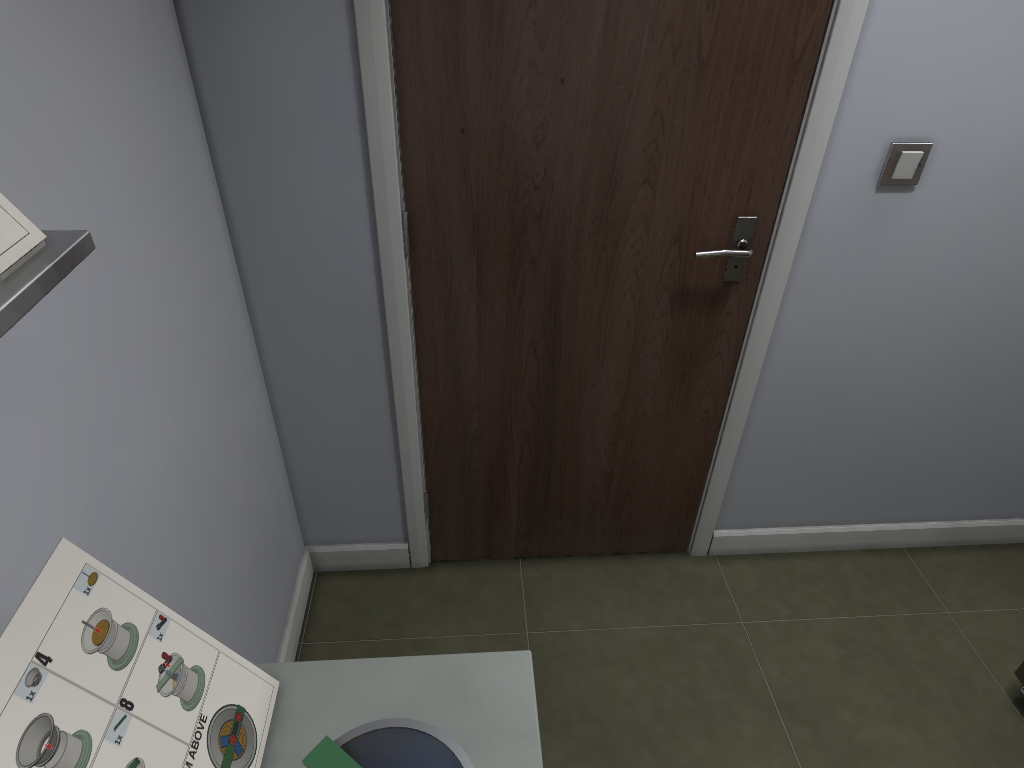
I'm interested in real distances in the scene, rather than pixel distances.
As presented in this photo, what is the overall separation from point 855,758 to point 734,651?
1.128 ft

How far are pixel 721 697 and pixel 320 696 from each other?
1242 millimetres

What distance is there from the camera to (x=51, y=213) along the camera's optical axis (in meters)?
0.766

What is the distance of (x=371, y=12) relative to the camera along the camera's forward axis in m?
1.122

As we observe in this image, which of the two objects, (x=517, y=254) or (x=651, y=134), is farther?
(x=517, y=254)

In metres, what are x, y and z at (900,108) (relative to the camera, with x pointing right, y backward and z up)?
(0.760, -1.291, 0.539)

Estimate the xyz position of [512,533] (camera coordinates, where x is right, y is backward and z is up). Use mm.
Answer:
(1, -1932, -437)

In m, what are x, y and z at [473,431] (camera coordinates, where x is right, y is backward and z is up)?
(-0.099, -1.696, -0.122)

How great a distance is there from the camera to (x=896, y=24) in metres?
1.202

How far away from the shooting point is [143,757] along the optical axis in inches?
23.23

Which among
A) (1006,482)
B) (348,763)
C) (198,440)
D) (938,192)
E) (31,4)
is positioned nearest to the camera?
(348,763)

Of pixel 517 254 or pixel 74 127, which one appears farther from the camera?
pixel 517 254

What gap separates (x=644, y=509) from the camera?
191.1 centimetres

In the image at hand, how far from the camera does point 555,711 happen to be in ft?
5.325

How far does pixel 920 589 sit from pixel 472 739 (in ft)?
5.745

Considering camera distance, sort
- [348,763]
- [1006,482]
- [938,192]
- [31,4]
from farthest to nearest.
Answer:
[1006,482] → [938,192] → [31,4] → [348,763]

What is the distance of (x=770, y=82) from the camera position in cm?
124.8

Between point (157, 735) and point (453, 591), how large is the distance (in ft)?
4.360

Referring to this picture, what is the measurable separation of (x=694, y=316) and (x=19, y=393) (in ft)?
4.189

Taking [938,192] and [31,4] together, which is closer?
[31,4]

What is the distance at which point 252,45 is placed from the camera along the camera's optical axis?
1.151 meters

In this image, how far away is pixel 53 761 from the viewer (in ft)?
1.718

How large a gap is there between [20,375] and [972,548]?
245.9 cm
